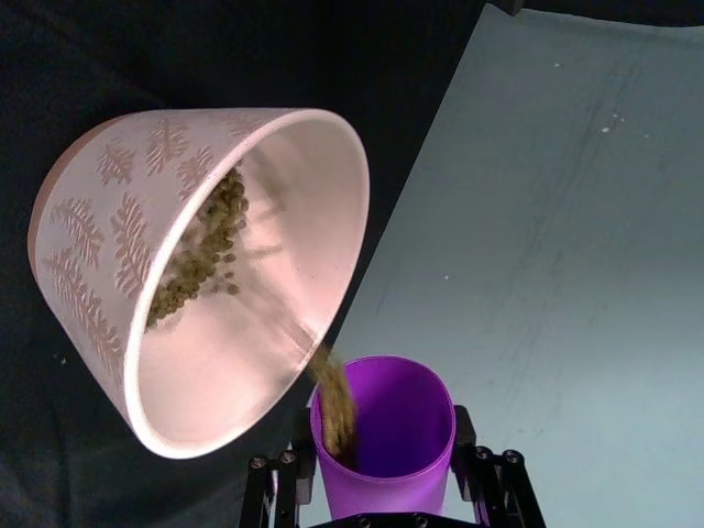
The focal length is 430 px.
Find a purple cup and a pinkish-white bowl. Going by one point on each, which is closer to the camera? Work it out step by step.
Purple cup: pixel (385, 435), depth ≈ 17.0 cm
Pinkish-white bowl: pixel (103, 259), depth ≈ 11.1 cm
Depths: 11.1 < 17.0
Answer: pinkish-white bowl
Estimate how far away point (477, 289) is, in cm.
71.6
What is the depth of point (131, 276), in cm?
10.4
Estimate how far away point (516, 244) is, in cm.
70.5
